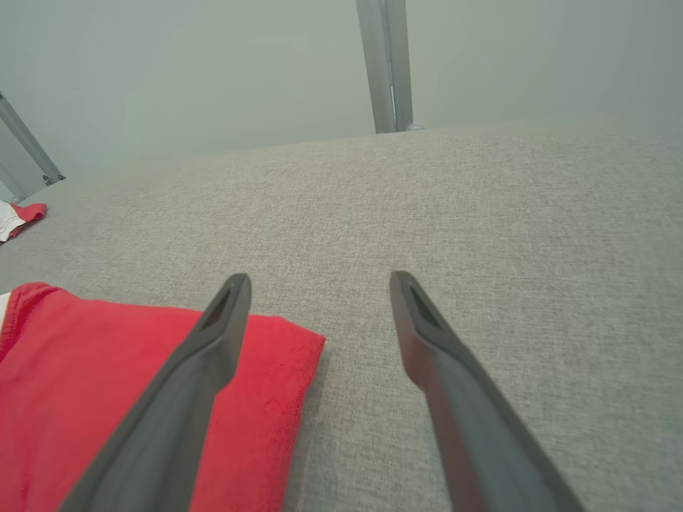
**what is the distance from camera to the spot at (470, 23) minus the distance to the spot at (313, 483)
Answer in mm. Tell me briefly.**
Roughly 392 millimeters farther from the camera.

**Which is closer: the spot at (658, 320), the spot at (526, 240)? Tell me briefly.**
The spot at (658, 320).

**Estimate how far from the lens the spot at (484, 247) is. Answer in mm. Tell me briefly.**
Estimated at 210 millimeters.

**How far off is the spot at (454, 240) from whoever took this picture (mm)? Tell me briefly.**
The spot at (454, 240) sits about 219 millimeters away.

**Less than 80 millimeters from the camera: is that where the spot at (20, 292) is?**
No

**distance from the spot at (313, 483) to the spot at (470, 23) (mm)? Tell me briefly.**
It's about 618 millimeters.

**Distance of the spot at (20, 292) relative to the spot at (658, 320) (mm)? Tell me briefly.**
Around 346 millimeters.

